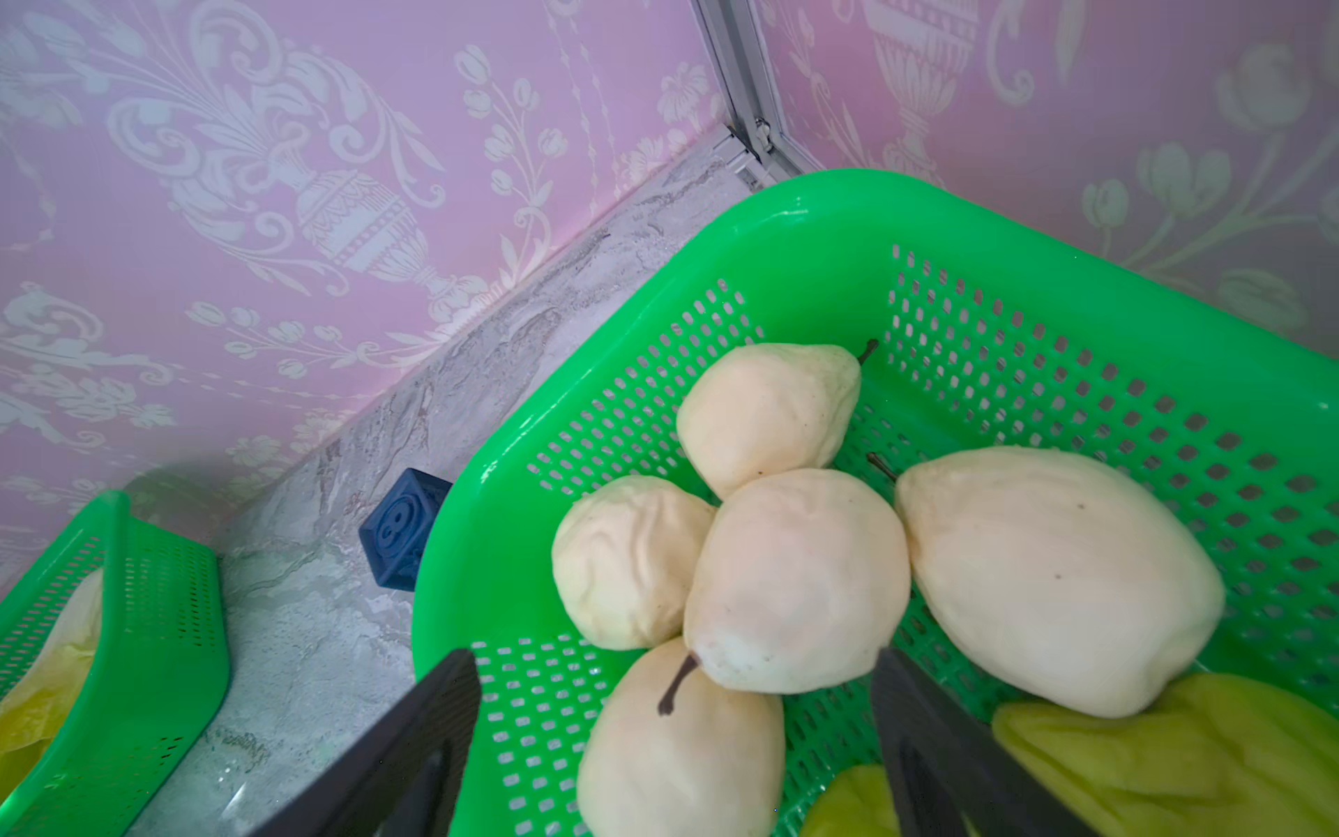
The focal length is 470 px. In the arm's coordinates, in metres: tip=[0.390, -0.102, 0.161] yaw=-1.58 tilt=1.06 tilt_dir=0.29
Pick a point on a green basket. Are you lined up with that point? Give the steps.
Green basket: at (1034, 347)
Spot straight below the gripper: (766, 688)
Error right in the picture ≈ 0.097 m
Error up in the picture ≈ 0.093 m
Picture right, in the arm's axes = (cos(yaw), sin(yaw)) = (cos(-1.58), sin(-1.58)) = (-0.009, -1.000)
Picture up, in the arm's axes = (-sin(yaw), cos(yaw)) = (1.000, -0.009)
Move = error right × picture right + error up × picture up = 0.097 × (-0.009, -1.000) + 0.093 × (1.000, -0.009) = (0.092, -0.098) m
Target = tip + move = (0.390, -0.102) + (0.092, -0.098) = (0.482, -0.200) m
Length of the move = √(0.092² + (-0.098)²) = 0.134 m
Lined up (within 0.02 m)? 0.134 ≥ 0.02, so no
